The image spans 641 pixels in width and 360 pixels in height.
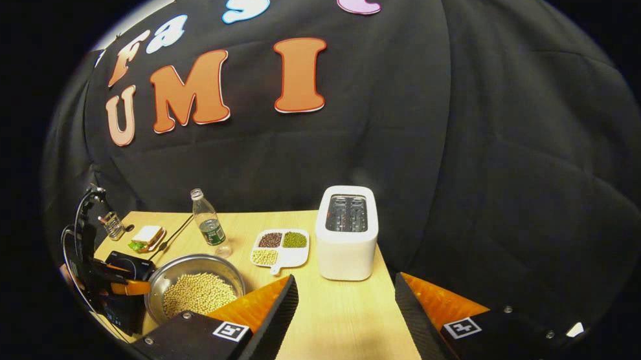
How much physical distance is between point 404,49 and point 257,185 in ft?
2.543

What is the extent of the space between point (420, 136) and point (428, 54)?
14.76 inches

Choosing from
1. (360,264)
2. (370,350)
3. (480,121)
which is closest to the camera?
(370,350)

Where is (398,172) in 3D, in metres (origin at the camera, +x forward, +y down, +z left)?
(0.803, -0.041, -0.307)

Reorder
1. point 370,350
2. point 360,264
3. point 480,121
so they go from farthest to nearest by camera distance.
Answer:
point 480,121 → point 360,264 → point 370,350

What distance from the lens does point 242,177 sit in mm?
751

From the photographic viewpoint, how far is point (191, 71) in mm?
541

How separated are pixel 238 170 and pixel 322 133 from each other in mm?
334

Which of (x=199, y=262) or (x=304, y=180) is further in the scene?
(x=304, y=180)

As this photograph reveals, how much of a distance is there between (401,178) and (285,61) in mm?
661

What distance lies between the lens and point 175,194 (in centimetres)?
73.7

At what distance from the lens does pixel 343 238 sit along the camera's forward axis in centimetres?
35.8

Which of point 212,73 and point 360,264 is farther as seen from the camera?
point 212,73

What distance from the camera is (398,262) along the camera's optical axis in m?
1.009

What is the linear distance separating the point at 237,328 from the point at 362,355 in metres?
0.334

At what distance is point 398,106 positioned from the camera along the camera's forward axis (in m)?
0.682

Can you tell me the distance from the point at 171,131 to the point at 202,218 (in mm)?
447

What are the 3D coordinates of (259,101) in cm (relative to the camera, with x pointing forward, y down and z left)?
(64.0, -29.5, 20.2)

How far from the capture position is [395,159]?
776 millimetres

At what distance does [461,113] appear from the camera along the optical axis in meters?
0.625

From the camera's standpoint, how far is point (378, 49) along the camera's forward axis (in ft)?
1.888

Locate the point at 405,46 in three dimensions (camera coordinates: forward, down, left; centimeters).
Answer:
(56.7, -54.6, -27.6)

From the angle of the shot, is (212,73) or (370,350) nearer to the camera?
(370,350)
